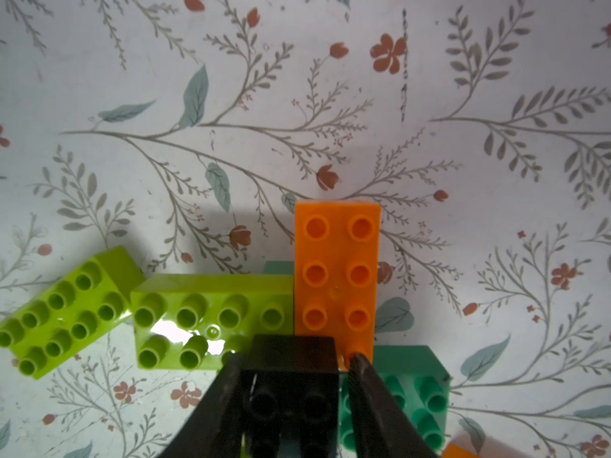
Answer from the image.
Would the gripper have to move left or right to meet the lime green brick at [83, 306]?
Answer: Left
How far must the arm move sideways so the gripper is aligned with the small black square plastic brick at [289, 369], in millimeters?
Answer: 3 mm to the left
Quick check: fingertips to the lime green brick at [83, 306], along the approach axis, how far, in millimeters?
Answer: 30 mm
In this camera frame, is the small black square plastic brick at [289, 369] above or below where the gripper is pointing, i.e. should it move up or down?
Answer: Up
